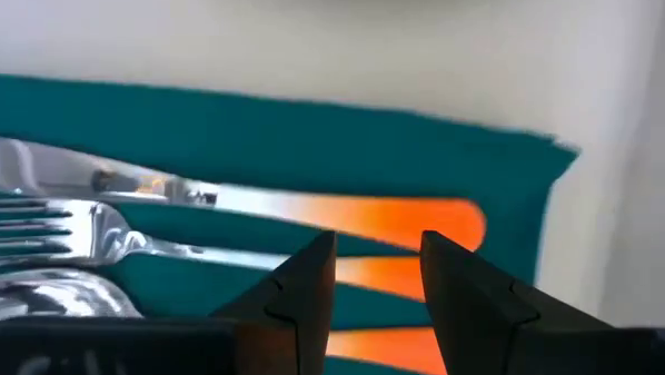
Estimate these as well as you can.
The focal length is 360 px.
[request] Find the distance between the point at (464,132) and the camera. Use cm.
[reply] The point at (464,132) sits about 14 cm away.
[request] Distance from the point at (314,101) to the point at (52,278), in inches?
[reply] Close to 5 in.
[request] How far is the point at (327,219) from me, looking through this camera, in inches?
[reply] It's 5 in away.
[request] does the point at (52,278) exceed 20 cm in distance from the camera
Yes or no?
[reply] No
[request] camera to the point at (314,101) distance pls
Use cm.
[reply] Roughly 14 cm.
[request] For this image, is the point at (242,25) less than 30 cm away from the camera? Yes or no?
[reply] Yes
